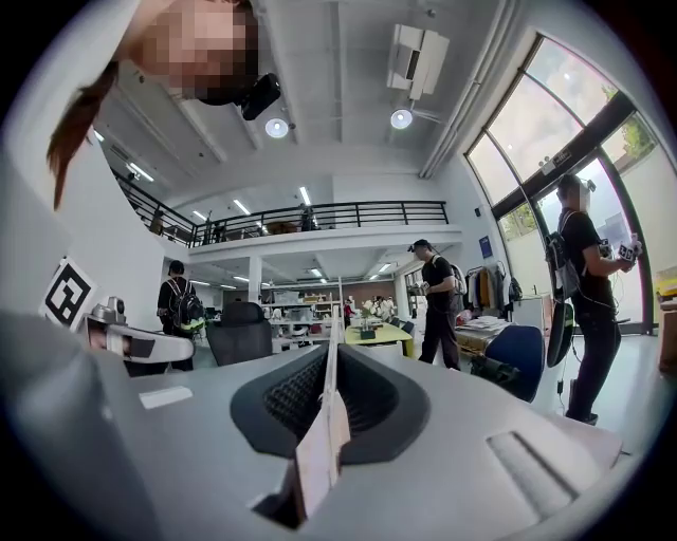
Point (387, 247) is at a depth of 380 cm.
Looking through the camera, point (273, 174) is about 440 cm away.
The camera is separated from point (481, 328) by 191 cm.
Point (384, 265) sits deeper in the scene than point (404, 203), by 143 cm.
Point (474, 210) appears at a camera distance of 299 cm.
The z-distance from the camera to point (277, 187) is 553 cm.
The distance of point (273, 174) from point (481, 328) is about 628 cm.
